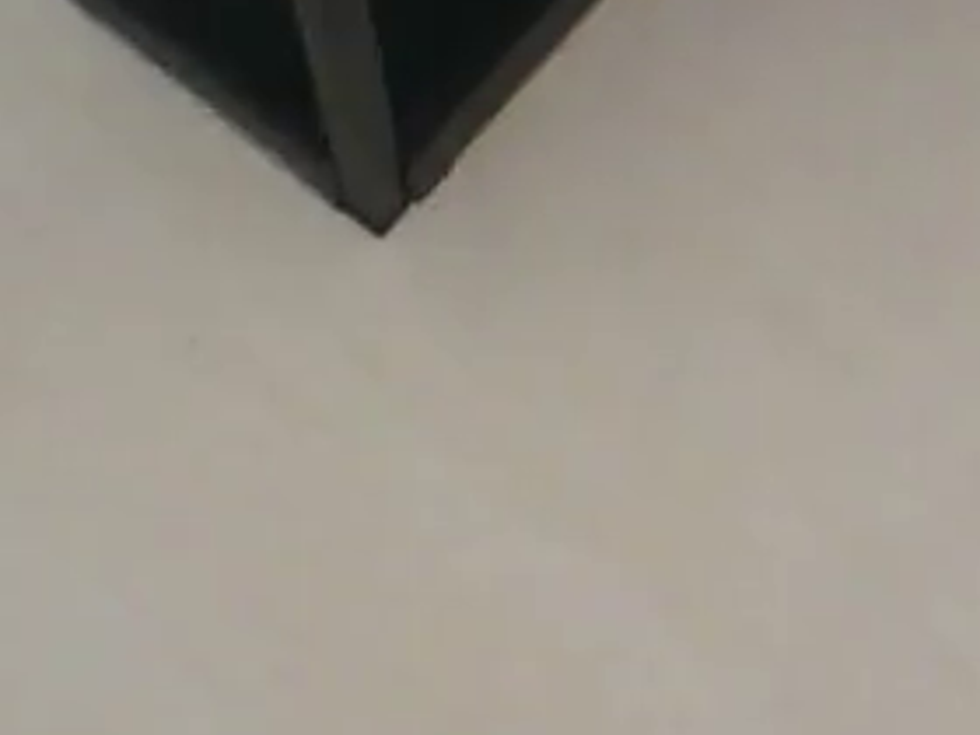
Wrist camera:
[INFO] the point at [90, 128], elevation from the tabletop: 0.000 m
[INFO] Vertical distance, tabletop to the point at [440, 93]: 0.025 m
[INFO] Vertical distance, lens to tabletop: 0.382 m
